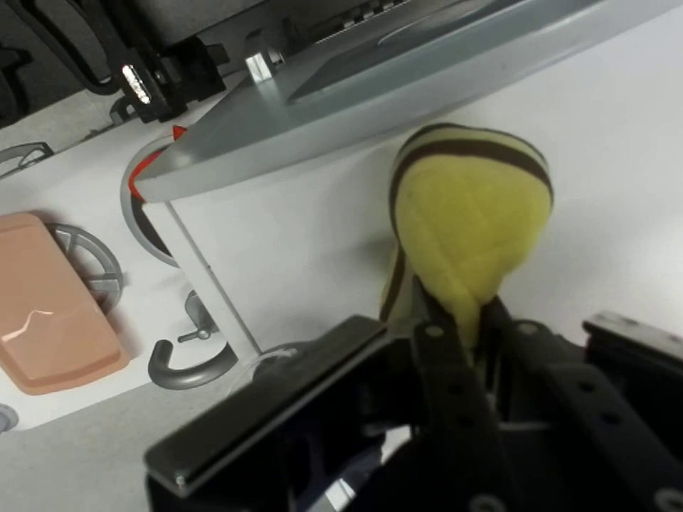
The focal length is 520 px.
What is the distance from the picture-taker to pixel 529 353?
118mm

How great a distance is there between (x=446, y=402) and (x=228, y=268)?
131 mm

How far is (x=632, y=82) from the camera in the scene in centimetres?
17.8

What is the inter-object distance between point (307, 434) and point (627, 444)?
0.054m

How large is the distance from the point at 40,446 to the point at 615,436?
1.480 m

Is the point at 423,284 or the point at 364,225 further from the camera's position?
the point at 364,225

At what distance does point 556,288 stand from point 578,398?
128 mm

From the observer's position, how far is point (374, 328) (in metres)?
0.125

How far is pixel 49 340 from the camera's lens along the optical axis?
0.626m

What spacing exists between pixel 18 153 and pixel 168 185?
1.949 feet

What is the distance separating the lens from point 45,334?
2.041 ft

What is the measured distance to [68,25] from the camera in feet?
0.930

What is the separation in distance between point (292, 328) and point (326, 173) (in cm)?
6.9

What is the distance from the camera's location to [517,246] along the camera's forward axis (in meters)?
0.145

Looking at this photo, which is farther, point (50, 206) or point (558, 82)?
point (50, 206)

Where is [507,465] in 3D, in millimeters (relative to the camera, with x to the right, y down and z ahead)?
(25, 31, 77)

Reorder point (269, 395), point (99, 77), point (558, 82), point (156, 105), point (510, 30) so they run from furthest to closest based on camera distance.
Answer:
point (99, 77), point (156, 105), point (558, 82), point (510, 30), point (269, 395)

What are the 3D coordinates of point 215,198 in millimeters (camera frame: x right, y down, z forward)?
(-47, -21, 195)

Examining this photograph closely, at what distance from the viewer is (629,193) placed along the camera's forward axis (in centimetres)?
19.5

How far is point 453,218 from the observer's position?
145 millimetres

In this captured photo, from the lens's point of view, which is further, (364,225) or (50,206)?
(50,206)

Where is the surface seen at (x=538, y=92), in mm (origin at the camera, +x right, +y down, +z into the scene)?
(69, -57, 179)

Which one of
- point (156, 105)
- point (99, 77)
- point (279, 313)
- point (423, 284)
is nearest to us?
point (423, 284)
